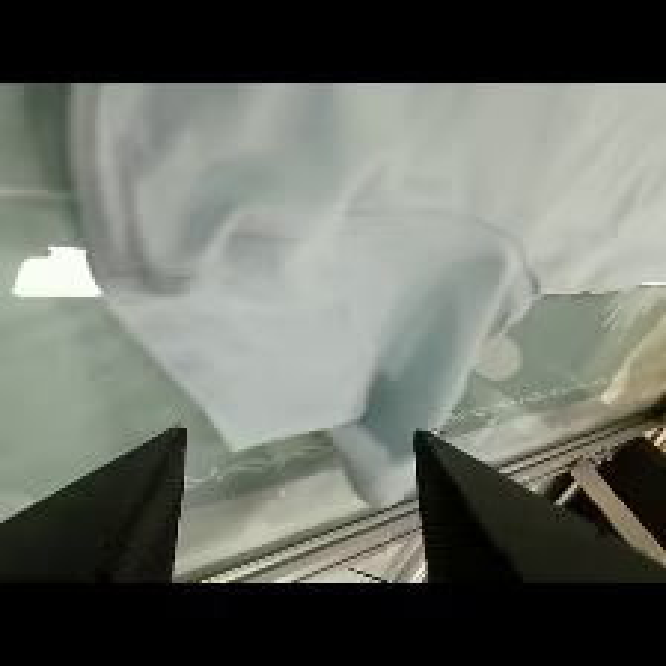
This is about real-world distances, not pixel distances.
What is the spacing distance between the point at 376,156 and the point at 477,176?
0.059 meters

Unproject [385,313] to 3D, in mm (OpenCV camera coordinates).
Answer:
(29, -12, 281)

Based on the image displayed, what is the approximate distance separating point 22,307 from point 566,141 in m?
0.215

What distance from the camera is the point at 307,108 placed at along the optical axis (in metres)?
0.190

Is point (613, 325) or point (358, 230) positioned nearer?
point (358, 230)

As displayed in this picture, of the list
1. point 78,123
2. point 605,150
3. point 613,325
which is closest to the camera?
point 78,123

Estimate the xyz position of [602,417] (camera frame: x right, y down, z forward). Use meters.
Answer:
(0.249, 0.063, 0.610)

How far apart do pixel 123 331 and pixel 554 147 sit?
0.605 ft

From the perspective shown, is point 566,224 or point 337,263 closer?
point 337,263

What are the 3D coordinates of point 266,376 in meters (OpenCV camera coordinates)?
(-0.016, 0.011, 0.257)

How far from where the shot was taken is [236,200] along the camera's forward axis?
196mm

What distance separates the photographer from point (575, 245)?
1.154ft

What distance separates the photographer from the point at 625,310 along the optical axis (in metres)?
0.468

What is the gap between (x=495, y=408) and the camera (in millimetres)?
432

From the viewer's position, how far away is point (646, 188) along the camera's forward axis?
0.364 meters

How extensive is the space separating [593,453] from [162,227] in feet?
1.769

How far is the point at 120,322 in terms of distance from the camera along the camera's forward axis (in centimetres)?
19.8

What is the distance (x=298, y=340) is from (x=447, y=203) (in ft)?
0.240

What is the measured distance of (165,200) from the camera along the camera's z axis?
7.17 inches

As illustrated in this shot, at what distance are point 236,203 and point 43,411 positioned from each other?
0.080 m

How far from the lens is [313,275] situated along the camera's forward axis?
9.34 inches

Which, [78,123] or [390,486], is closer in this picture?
[78,123]

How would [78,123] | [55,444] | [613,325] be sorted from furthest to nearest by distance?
1. [613,325]
2. [55,444]
3. [78,123]
